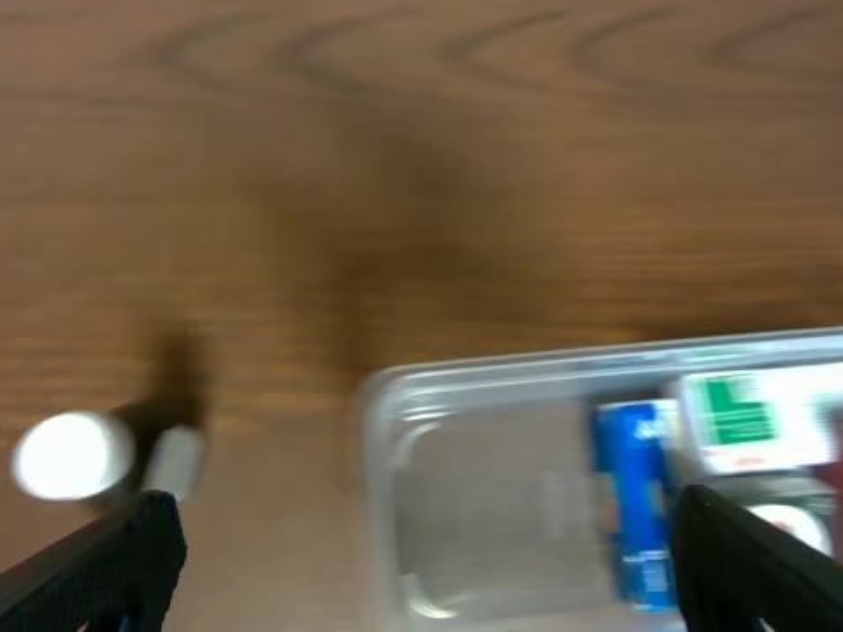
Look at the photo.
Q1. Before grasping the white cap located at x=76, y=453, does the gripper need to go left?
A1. yes

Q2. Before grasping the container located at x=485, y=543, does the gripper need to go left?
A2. no

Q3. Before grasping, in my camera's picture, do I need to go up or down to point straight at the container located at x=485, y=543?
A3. down

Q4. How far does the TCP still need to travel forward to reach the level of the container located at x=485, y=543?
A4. 6.0in

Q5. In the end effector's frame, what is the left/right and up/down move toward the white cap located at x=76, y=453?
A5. 4.7in left; 2.3in down

